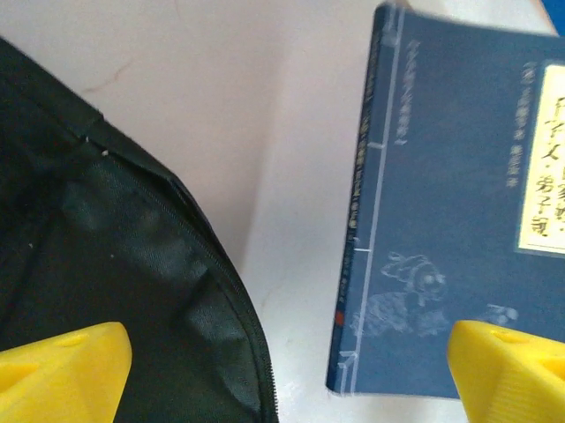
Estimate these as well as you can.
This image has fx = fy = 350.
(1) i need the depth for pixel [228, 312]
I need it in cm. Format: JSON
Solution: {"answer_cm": 20}
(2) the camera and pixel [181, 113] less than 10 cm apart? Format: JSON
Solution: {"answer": false}
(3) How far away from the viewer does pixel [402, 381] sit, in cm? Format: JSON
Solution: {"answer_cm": 17}
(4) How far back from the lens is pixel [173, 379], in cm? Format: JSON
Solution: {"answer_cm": 19}
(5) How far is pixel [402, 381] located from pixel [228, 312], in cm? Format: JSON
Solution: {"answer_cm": 10}
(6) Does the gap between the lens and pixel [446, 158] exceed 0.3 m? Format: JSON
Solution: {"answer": false}
